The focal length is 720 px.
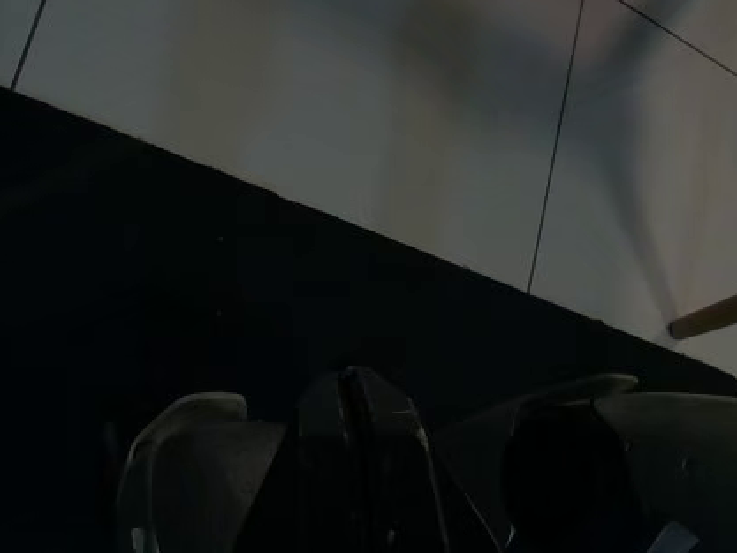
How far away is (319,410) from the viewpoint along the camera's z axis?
0.306 feet

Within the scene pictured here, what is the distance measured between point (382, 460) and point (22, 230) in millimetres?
408

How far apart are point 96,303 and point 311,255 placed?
15.4 centimetres

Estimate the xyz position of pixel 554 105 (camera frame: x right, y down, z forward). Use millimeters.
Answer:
(219, -202, 895)

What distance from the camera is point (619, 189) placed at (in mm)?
916

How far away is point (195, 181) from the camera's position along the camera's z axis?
0.49 meters

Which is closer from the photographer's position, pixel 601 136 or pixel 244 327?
pixel 244 327

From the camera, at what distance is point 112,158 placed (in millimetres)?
465

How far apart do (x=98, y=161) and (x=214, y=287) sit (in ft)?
0.36

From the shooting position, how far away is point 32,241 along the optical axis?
1.401 feet

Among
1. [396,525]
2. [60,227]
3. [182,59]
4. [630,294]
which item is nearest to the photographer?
[396,525]

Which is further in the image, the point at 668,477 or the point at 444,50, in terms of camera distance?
the point at 444,50

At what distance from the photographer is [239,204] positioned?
0.50 metres

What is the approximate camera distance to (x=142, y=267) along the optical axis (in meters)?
0.46

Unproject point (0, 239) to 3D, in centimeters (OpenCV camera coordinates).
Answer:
(-22.0, -2.2, 41.9)

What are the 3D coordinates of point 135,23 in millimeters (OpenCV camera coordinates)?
(-200, -217, 618)

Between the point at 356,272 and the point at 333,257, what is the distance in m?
0.02

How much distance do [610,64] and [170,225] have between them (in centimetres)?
67.1

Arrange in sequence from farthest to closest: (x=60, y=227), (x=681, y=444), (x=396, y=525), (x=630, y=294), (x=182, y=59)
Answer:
(x=630, y=294) > (x=182, y=59) > (x=60, y=227) > (x=681, y=444) > (x=396, y=525)

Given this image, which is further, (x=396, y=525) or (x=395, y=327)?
(x=395, y=327)

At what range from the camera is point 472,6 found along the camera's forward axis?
33.58 inches

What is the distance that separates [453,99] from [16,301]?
1.820 feet

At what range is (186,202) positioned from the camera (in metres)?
0.48
